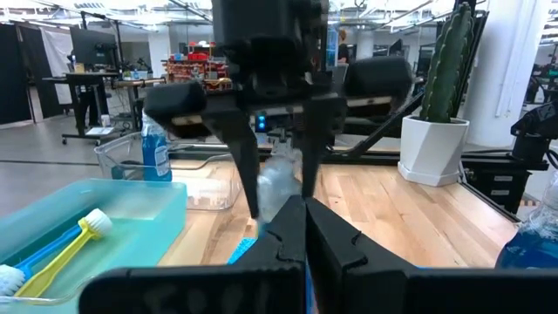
Question: Roughly how much farther back than pixel (403, 279) is pixel (366, 89)?
[1] 15.6 centimeters
[2] 8.5 centimeters
Answer: [1] 15.6 centimeters

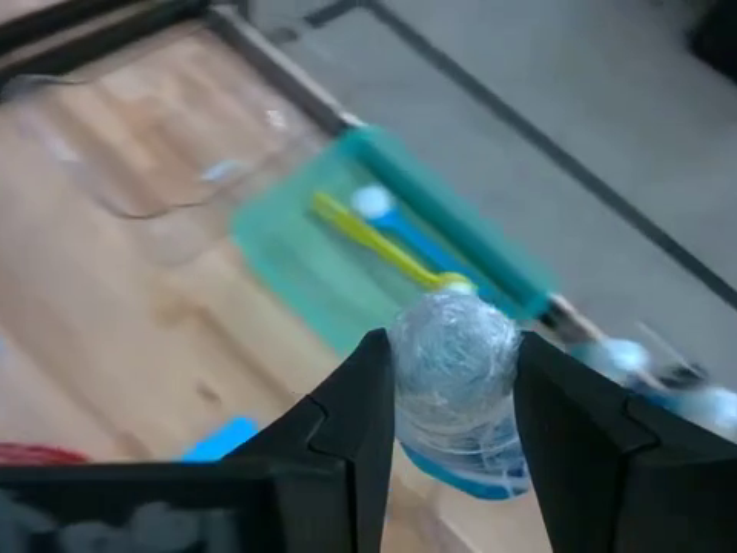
Question: Roughly how much farther back than pixel (343, 503) is pixel (206, 415)?
[1] 37.4 centimeters
[2] 18.1 centimeters
Answer: [1] 37.4 centimeters

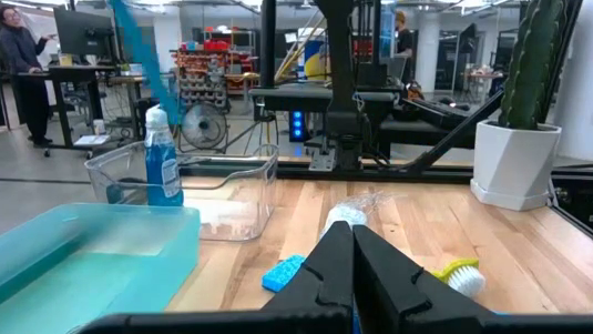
Question: Roughly how much farther back than pixel (10, 289) is pixel (103, 228)?
[1] 7.9 centimeters
[2] 12.8 centimeters
[3] 4.9 centimeters
[4] 20.7 centimeters
Answer: [1] 7.9 centimeters

